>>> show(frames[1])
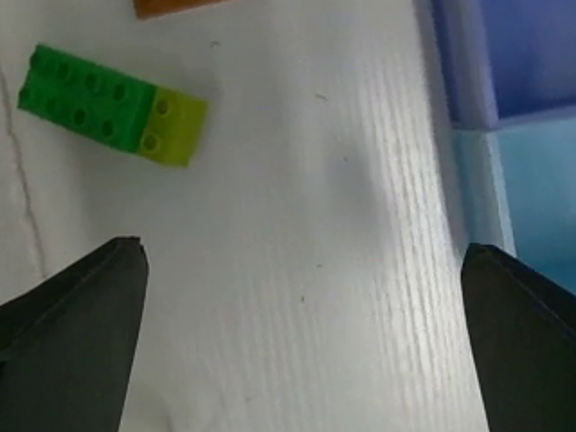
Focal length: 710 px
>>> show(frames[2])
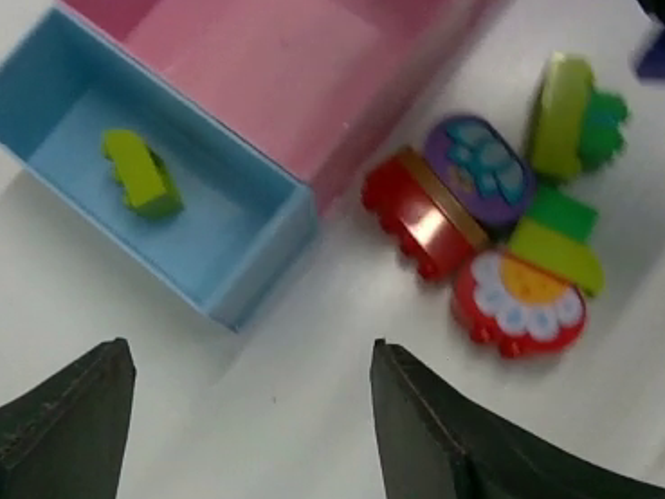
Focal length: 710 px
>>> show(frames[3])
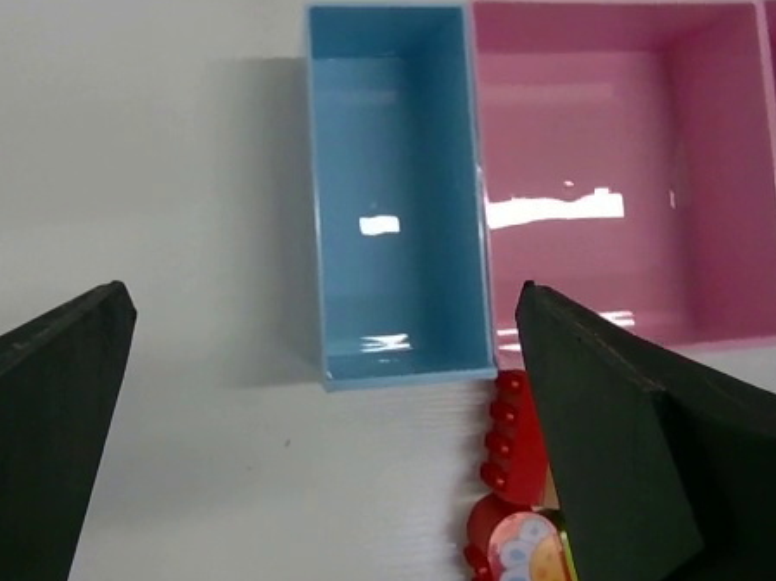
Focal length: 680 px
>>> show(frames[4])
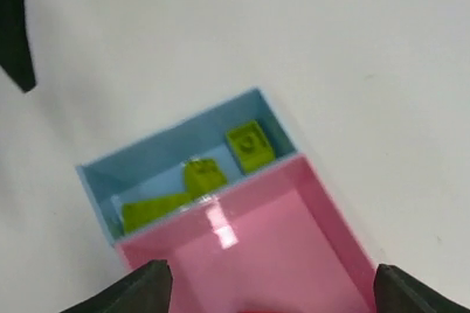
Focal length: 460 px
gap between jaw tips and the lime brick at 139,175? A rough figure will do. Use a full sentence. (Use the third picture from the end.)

The separation between the fingertips and the lime brick at 139,175 measures 23 cm.

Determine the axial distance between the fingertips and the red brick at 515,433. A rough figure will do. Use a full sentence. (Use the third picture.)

The fingertips would draw level with the red brick at 515,433 after a forward move of 5 cm.

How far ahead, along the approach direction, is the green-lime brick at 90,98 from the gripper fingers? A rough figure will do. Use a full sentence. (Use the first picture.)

The approach depth from the fingertips to the green-lime brick at 90,98 is about 14 cm.

